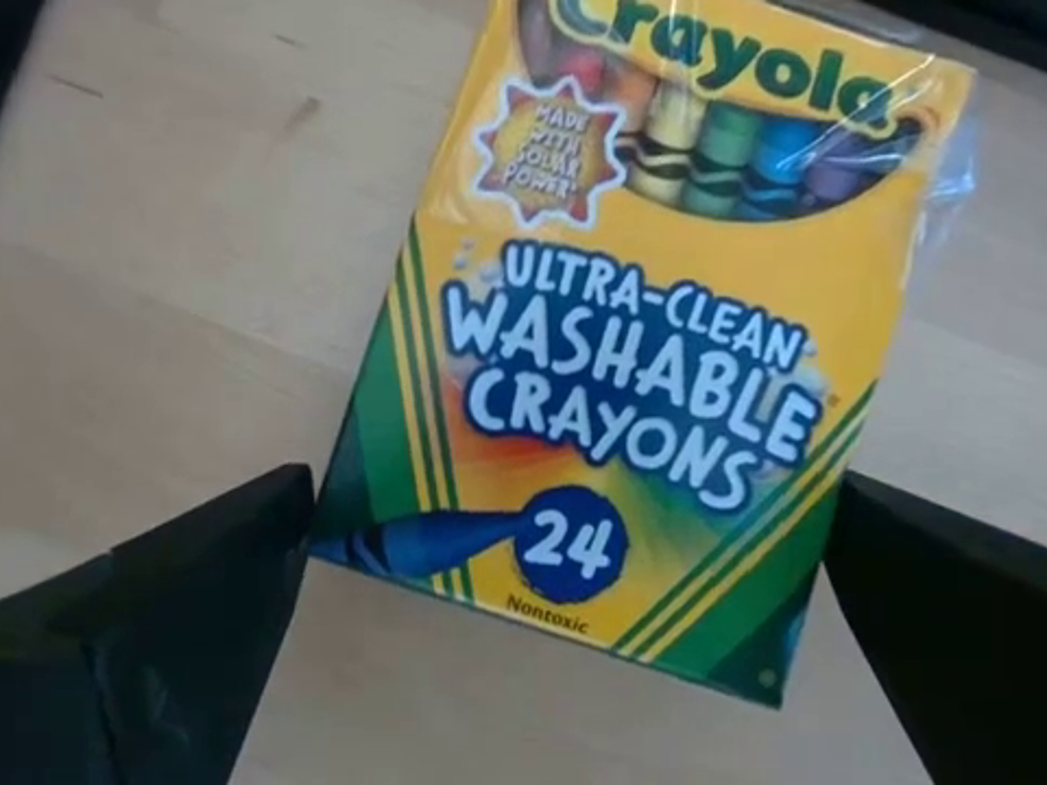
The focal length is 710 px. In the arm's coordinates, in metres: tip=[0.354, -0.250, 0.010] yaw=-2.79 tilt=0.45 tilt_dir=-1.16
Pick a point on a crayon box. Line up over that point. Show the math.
Crayon box: at (646, 352)
Where the gripper would land: (567, 511)
Gap right in the image ≈ 0.010 m
Gap up in the image ≈ 0.023 m
Image right, in the arm's axes = (cos(yaw), sin(yaw)) = (cos(-2.79), sin(-2.79)) = (-0.939, -0.344)
Image up, in the arm's axes = (-sin(yaw), cos(yaw)) = (0.344, -0.939)
Move = gap right * image right + gap up * image up = 0.010 * (-0.939, -0.344) + 0.023 * (0.344, -0.939) = (-0.001, -0.025) m
New position = tip + move = (0.354, -0.250) + (-0.001, -0.025) = (0.353, -0.275) m
Distance to move = sqrt((-0.001)^2 + (-0.025)^2) = 0.025 m
Lined up to begin with (within 0.02 m)? 0.025 >= 0.02, so no
